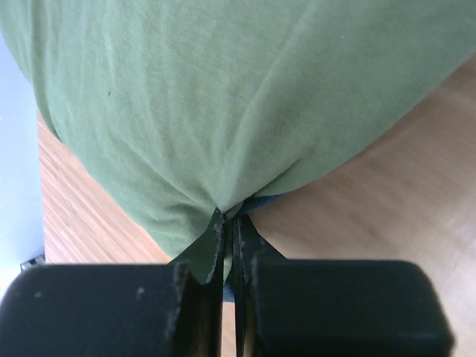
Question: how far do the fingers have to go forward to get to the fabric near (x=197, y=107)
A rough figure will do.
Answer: 27mm

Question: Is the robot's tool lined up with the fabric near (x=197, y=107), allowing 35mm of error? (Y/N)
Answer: N

